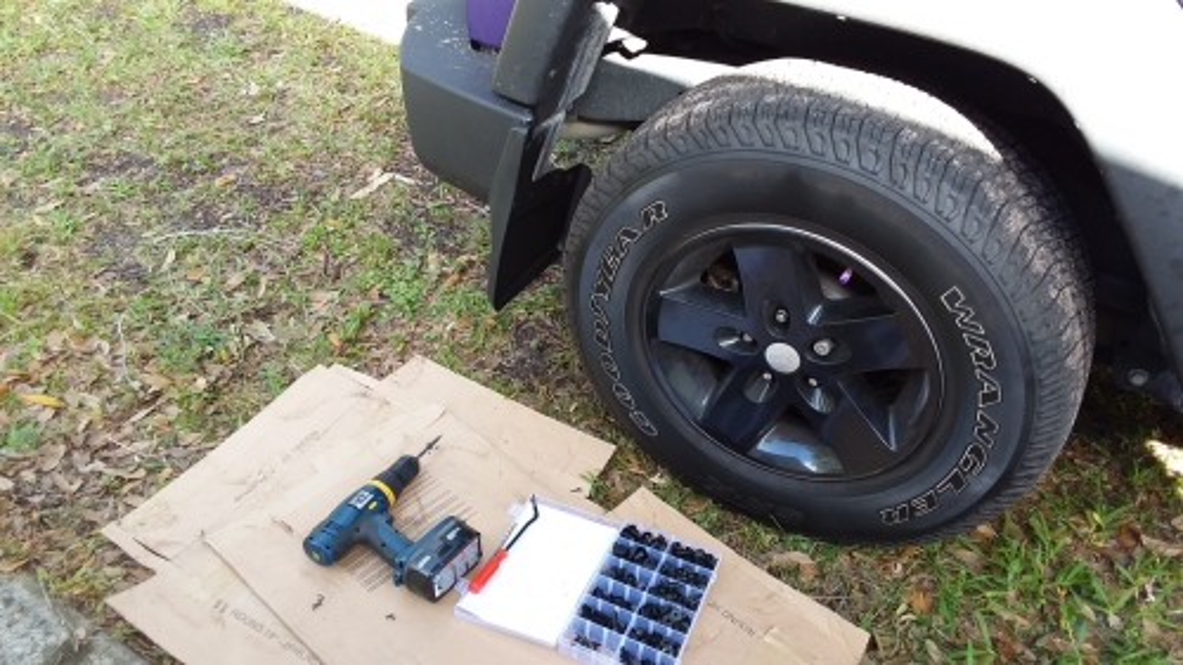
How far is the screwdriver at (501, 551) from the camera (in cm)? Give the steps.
Edge pixels: (537, 501), (471, 593)
Physical size across the line of sight: about 26.8 cm
Size in pixels = sqrt((537 - 471)^2 + (593 - 501)^2) = 113 px
Focal length: about 950 px
Distance = focal length * physical size / size in pixels = 950 * 26.8 / 113 = 225.3 cm
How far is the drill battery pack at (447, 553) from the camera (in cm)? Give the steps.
Edge pixels: (409, 589), (474, 528)
Physical size across the line of sight: about 20.3 cm
Size in pixels = sqrt((474 - 409)^2 + (589 - 528)^2) = 89 px
Distance = focal length * physical size / size in pixels = 950 * 20.3 / 89 = 216.7 cm
